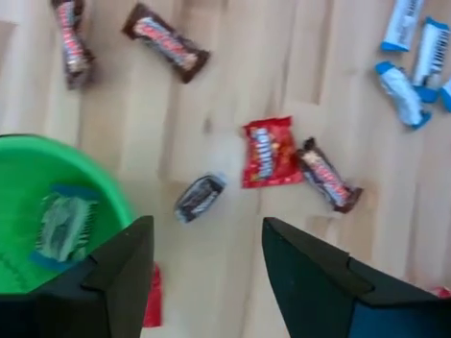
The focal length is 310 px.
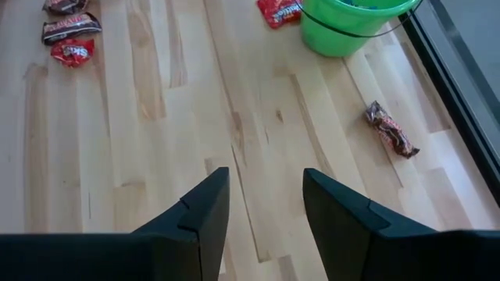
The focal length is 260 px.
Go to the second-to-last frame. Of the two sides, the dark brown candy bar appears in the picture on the left.
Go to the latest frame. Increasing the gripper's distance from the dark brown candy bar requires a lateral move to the left.
